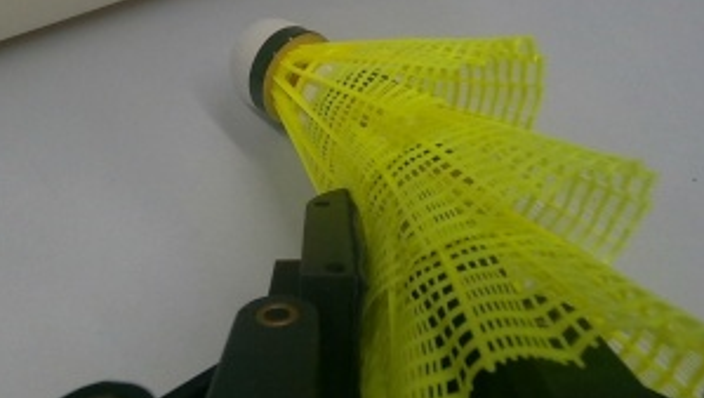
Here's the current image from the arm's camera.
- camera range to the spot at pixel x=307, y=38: 130 millimetres.
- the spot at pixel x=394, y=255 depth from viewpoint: 83 millimetres.
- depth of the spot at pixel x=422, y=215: 84 millimetres.
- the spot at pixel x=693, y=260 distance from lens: 145 millimetres.
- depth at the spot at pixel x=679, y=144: 169 millimetres.
